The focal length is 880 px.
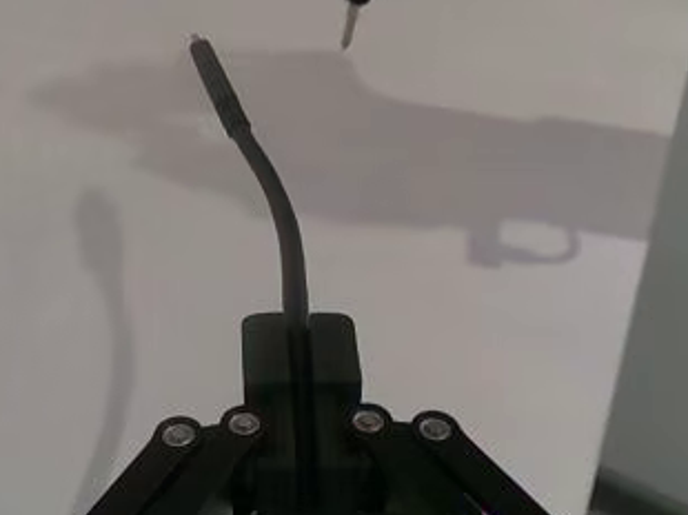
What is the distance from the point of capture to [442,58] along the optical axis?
35.9 centimetres

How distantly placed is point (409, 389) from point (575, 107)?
0.155 metres

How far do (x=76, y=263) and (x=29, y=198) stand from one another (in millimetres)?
33

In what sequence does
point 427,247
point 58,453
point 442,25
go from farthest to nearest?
point 442,25, point 427,247, point 58,453

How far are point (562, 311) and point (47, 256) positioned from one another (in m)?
0.158

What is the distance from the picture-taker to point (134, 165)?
0.960 ft

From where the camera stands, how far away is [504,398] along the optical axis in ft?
0.818

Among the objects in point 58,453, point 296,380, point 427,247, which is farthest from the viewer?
point 427,247

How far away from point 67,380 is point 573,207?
0.177 metres

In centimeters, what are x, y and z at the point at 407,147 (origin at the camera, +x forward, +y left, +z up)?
(31.7, -2.2, 3.9)

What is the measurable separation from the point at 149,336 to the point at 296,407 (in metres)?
0.103

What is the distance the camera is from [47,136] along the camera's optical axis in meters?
0.297

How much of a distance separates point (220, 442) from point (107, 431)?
90 mm

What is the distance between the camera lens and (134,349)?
24.3 cm

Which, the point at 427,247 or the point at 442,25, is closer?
the point at 427,247

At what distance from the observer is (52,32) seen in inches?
13.39

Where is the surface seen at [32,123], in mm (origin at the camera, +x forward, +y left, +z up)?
(300, 110, 48)

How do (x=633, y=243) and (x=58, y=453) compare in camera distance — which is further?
(x=633, y=243)

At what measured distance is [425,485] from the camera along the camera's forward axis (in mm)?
142

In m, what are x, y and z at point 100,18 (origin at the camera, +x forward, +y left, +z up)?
(0.350, 0.100, 0.098)

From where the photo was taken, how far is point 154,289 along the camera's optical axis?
0.844 feet

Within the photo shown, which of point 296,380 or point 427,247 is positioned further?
point 427,247

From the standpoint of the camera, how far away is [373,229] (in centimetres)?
28.7
